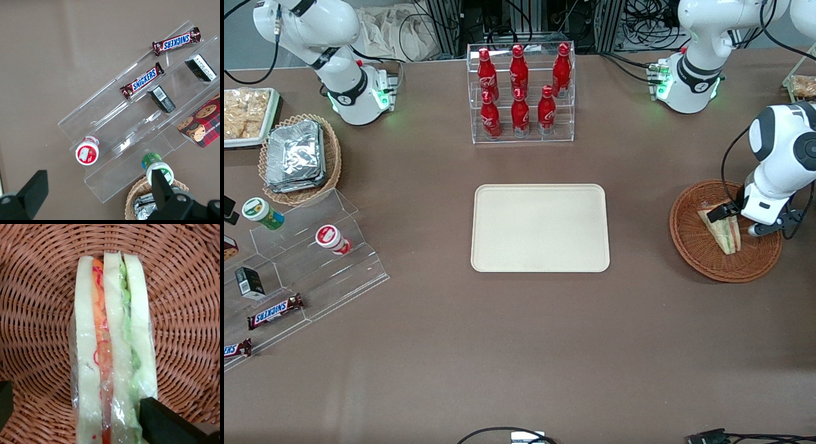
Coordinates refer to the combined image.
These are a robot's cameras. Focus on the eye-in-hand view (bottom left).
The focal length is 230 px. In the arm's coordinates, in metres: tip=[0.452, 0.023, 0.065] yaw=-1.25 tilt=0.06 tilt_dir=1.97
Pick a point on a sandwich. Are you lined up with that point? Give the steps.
Sandwich: pixel (113, 362)
Where the gripper would land: (82, 385)
Offset right in the picture ≈ 0.021 m
Offset up in the picture ≈ 0.020 m
Picture right, in the arm's axes = (cos(yaw), sin(yaw)) = (cos(-1.25), sin(-1.25)) = (0.315, -0.949)
Picture up, in the arm's axes = (-sin(yaw), cos(yaw)) = (0.949, 0.315)
Move = offset right · picture right + offset up · picture up = 0.021 · (0.315, -0.949) + 0.020 · (0.949, 0.315) = (0.026, -0.014) m
Goal = tip + move = (0.452, 0.023) + (0.026, -0.014) = (0.478, 0.009) m
Length of the move = √(0.026² + (-0.014)²) = 0.030 m
Lined up (within 0.02 m)? 0.030 ≥ 0.02, so no
